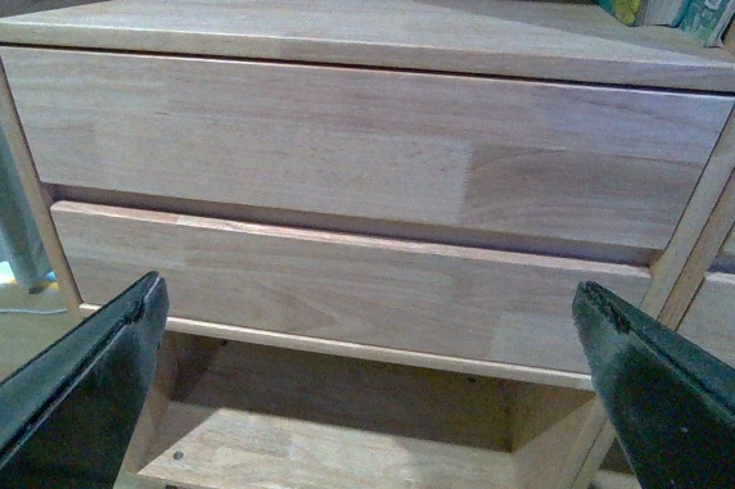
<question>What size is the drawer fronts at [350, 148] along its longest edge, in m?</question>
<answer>~0.538 metres</answer>
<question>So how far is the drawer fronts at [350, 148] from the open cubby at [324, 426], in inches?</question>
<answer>~22.0 inches</answer>
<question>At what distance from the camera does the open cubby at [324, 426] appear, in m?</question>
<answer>~0.788 metres</answer>
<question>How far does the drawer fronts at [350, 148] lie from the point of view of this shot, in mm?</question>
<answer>~399 millimetres</answer>
